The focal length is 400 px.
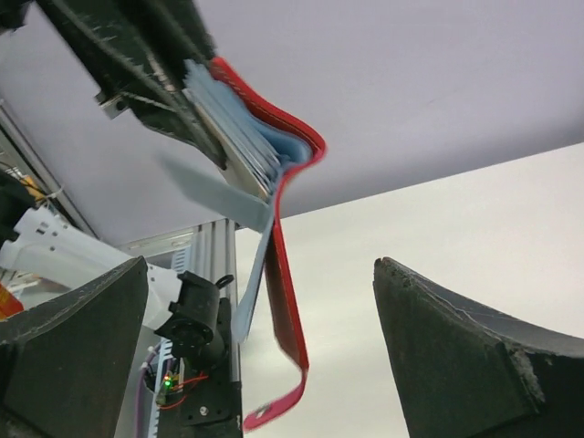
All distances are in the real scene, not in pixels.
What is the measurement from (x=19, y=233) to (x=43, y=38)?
13.66 inches

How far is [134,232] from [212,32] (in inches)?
17.31

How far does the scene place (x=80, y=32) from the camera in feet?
0.592

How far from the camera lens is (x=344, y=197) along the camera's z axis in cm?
82.0

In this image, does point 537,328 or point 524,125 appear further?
point 524,125

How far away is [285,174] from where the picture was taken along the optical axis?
163 millimetres

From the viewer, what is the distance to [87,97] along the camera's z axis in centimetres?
62.3

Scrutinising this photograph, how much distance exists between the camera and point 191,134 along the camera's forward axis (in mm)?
201

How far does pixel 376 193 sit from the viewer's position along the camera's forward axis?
32.36 inches

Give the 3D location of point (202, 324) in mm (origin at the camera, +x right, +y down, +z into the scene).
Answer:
(-110, 128, 473)

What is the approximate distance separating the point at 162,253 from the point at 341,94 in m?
0.454

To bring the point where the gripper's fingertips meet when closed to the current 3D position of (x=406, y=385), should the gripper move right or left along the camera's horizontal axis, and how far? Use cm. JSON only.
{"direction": "right", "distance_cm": 4.6}

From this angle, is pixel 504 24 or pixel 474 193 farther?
pixel 474 193

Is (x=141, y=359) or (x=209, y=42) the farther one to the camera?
(x=141, y=359)

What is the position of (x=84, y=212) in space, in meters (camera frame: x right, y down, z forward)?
(-0.420, -0.014, 0.767)

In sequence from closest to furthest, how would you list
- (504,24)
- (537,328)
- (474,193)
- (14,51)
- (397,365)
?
(537,328), (397,365), (14,51), (504,24), (474,193)

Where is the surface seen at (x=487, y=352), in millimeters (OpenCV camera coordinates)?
(37, 25, 76)

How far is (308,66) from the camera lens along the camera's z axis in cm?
63.9

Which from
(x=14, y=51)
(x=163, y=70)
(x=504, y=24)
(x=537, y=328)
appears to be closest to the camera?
(x=537, y=328)

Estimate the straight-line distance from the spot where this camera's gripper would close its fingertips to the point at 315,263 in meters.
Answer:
0.535

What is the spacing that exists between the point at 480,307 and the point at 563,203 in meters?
0.689

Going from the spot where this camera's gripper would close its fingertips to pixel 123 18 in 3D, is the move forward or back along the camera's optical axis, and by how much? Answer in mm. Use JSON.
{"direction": "forward", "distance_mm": 21}

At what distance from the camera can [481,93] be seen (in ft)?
2.327

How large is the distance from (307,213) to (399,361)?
654 mm

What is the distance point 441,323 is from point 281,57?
0.600m

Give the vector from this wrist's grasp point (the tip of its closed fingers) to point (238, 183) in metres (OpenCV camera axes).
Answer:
(-0.012, -0.034, 0.033)

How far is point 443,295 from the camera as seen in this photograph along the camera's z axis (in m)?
0.107
